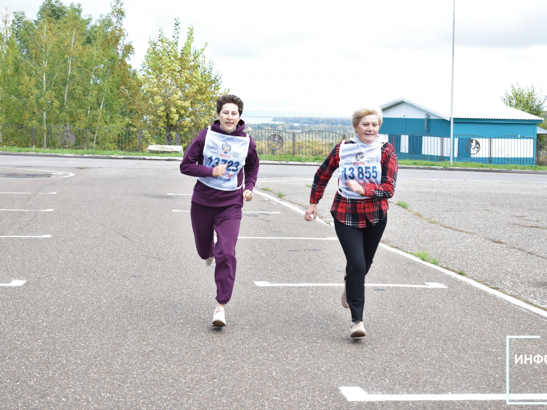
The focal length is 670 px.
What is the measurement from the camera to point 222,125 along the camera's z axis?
17.9ft

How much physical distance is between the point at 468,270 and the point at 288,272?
6.96 feet

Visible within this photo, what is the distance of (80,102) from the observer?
51823 mm

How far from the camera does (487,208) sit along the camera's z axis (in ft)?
45.4

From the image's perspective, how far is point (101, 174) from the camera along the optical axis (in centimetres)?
2022

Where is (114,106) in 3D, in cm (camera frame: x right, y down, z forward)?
(-1322, -822, 5548)

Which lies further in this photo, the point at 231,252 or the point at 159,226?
the point at 159,226

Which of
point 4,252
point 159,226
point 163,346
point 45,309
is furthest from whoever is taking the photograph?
point 159,226

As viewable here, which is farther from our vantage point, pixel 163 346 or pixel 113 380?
pixel 163 346

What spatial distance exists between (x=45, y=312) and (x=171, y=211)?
6878mm

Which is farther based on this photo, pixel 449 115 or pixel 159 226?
pixel 449 115

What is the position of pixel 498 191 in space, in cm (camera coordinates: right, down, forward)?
(613, -37, 1817)

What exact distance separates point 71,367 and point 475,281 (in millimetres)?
4542

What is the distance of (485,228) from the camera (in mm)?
11037

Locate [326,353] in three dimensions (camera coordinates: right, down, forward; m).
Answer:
(0.37, 1.03, 4.63)

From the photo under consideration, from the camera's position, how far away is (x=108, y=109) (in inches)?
2211

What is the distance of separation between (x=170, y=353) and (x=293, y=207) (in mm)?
9223

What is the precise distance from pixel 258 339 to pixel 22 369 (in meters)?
1.63

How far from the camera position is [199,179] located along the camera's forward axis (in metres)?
5.61

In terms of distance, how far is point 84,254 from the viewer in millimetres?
8049

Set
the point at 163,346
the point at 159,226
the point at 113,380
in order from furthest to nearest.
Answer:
the point at 159,226 > the point at 163,346 > the point at 113,380

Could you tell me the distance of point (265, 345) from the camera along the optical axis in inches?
187

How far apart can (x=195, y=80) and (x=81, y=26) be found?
22.6 meters
